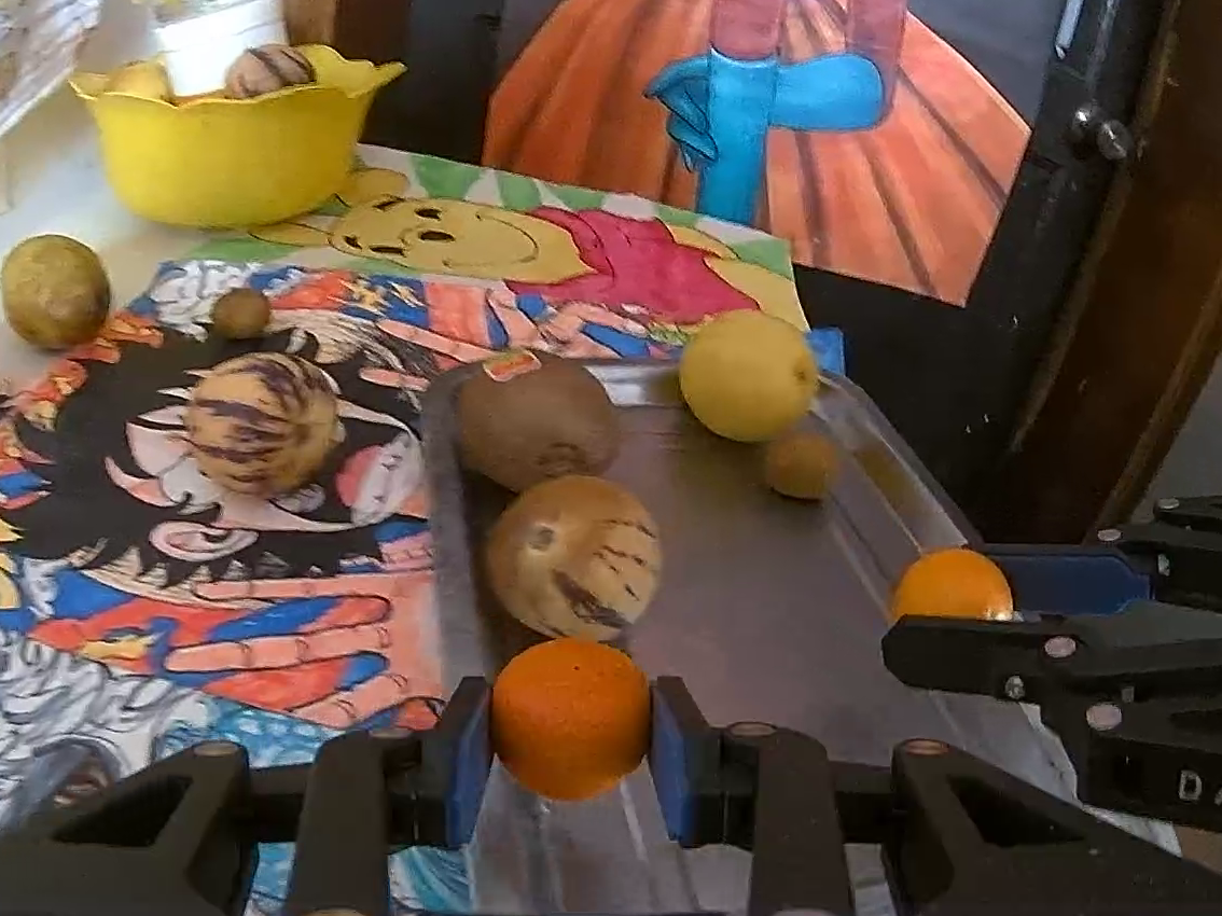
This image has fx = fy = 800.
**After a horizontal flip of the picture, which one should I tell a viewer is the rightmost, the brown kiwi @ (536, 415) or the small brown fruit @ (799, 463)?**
the brown kiwi

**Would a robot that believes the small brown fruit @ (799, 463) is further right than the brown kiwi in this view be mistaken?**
no

